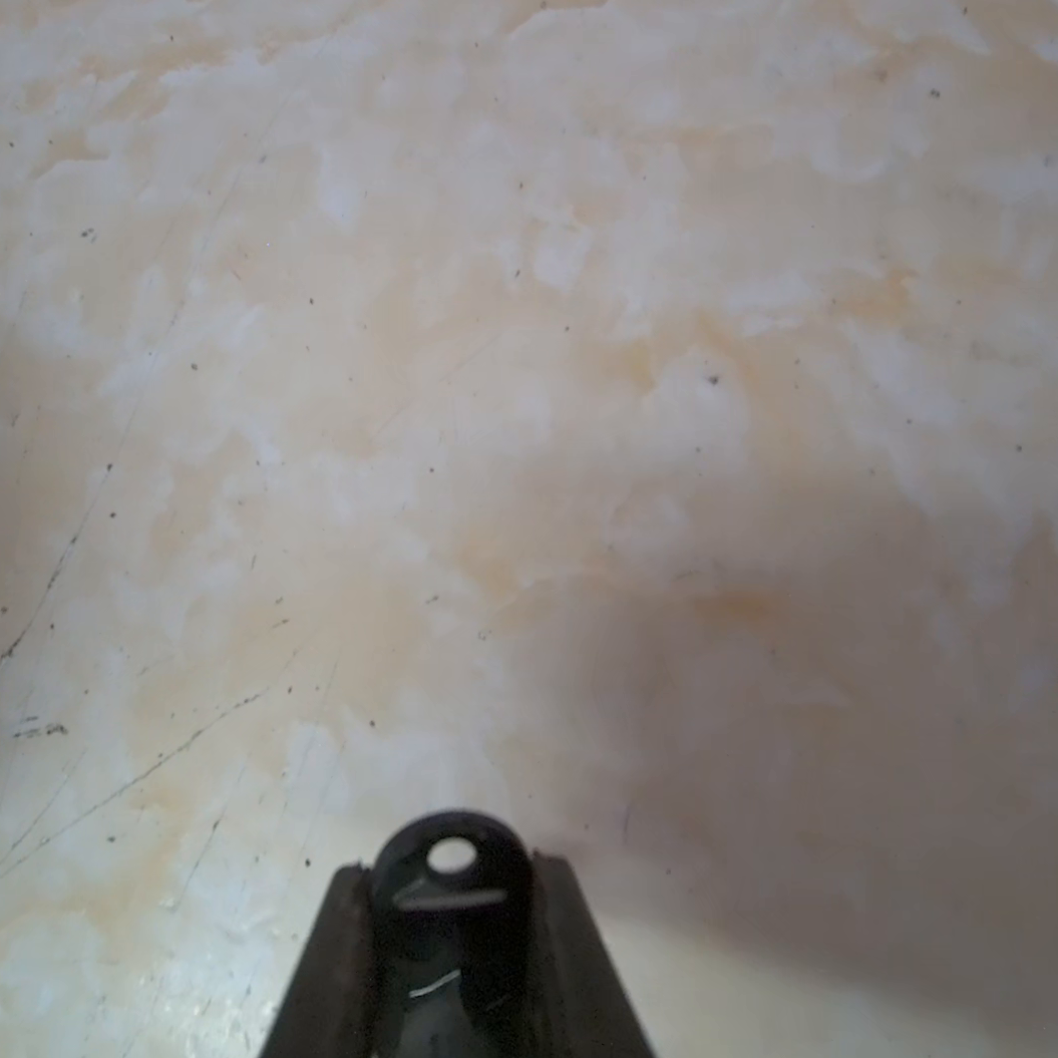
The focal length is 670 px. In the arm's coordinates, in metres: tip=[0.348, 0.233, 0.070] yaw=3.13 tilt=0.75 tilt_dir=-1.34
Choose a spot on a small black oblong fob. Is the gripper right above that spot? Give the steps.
Small black oblong fob: at (449, 974)
Spot straight below the gripper: (441, 920)
Offset right in the picture ≈ 0.003 m
Offset up in the picture ≈ -0.003 m
Picture right, in the arm's axes = (cos(yaw), sin(yaw)) = (cos(3.13), sin(3.13)) = (-1.000, 0.012)
Picture up, in the arm's axes = (-sin(yaw), cos(yaw)) = (-0.012, -1.000)
Move = offset right × picture right + offset up × picture up = 0.003 × (-1.000, 0.012) + (-0.003) × (-0.012, -1.000) = (-0.003, 0.003) m
New position = tip + move = (0.348, 0.233) + (-0.003, 0.003) = (0.345, 0.236) m
Distance to move = √((-0.003)² + 0.003²) = 0.004 m
Lined up (within 0.02 m)? 0.004 < 0.02, so yes
